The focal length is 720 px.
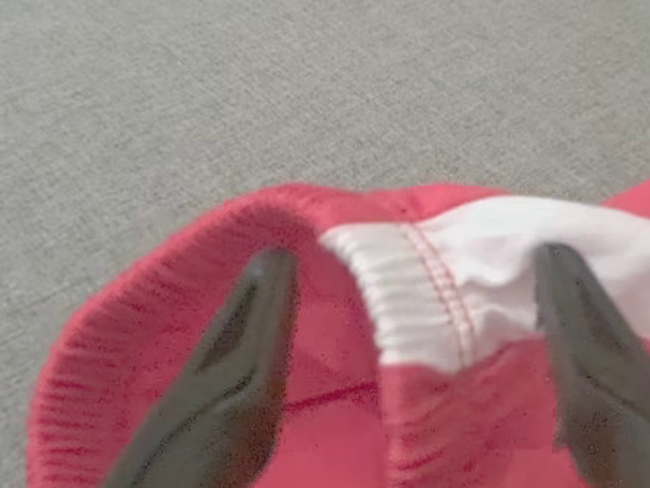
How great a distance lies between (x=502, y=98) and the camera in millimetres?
241

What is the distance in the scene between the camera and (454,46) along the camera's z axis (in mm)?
259

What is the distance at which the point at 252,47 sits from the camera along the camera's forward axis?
24.8cm

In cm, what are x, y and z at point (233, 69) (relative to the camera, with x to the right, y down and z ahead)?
(-3.0, -5.7, 23.8)

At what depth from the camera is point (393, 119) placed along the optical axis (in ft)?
0.746

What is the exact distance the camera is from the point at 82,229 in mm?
189

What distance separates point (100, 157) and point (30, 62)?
0.173 ft

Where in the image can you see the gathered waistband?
(412, 323)

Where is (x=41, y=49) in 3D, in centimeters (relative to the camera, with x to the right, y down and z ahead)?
(-9.1, -6.3, 24.0)

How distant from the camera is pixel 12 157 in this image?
8.05 inches

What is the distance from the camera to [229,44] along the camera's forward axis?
249 millimetres

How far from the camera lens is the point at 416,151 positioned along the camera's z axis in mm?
217
